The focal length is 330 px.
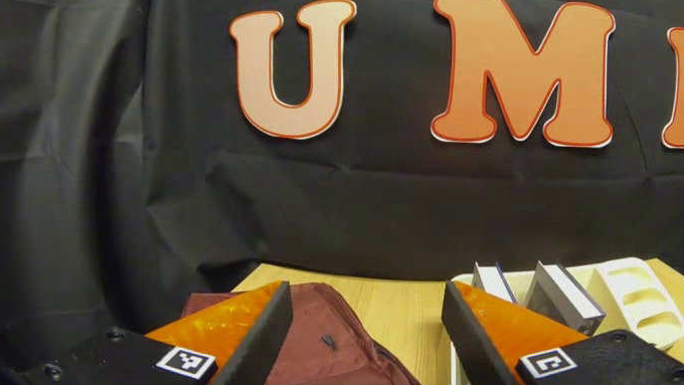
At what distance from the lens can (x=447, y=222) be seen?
0.624 meters

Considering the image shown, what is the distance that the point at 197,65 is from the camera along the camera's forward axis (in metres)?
0.650

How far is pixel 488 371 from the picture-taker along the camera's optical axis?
83 mm

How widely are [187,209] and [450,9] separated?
746mm

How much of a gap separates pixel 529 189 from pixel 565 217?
0.119 metres

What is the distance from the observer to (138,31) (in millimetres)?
626

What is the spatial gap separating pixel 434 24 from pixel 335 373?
0.657 m

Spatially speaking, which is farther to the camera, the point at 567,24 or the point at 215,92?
the point at 215,92

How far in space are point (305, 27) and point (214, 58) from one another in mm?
243

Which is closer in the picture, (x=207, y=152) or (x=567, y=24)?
(x=567, y=24)

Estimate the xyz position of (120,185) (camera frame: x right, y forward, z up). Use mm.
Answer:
(-543, 656, -7)

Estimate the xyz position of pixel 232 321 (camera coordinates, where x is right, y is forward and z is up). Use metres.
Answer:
(-0.043, 0.113, -0.059)

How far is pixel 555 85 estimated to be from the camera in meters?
0.436

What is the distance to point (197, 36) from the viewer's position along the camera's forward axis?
2.061 feet

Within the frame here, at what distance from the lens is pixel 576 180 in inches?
19.53

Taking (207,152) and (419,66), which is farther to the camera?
(207,152)

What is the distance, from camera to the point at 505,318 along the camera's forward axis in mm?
109

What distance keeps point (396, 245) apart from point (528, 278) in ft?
0.984

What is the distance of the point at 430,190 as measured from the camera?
1.981 feet

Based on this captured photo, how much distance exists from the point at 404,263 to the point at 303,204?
0.274 metres

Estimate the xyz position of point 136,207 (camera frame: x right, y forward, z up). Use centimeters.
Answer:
(-51.0, 68.7, -6.6)
